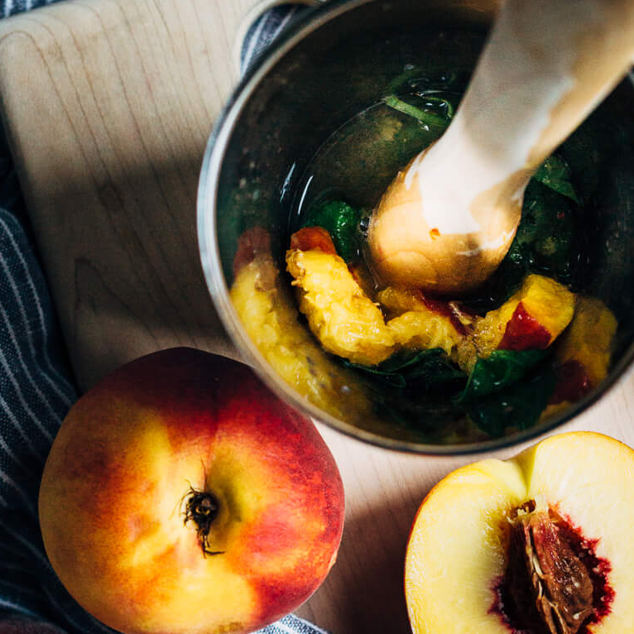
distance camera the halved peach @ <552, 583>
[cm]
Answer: I'd estimate 43.0 centimetres.
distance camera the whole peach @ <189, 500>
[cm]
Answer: I'd estimate 38.9 centimetres.
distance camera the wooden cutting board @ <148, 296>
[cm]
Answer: I'd estimate 44.8 centimetres.
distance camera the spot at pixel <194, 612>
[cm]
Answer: I'd estimate 39.6 centimetres.
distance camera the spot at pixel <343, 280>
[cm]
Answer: I'd estimate 37.2 centimetres.
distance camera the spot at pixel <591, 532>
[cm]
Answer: I'd estimate 43.9 centimetres.
